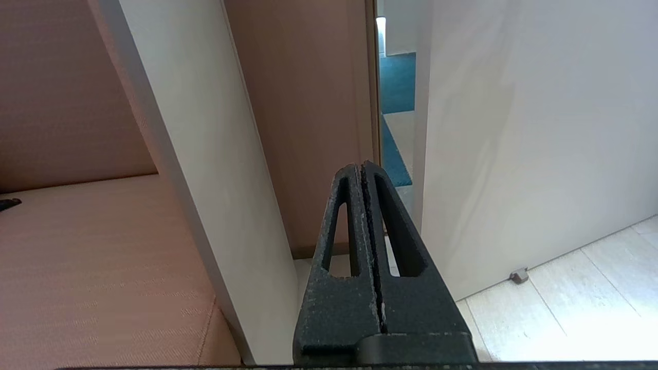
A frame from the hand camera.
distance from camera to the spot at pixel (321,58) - 78.7 cm
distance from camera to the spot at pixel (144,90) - 34.4 cm
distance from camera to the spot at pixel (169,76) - 38.2 cm
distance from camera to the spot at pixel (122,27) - 32.1 cm
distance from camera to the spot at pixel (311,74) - 80.5 cm
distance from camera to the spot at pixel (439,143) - 60.1 cm
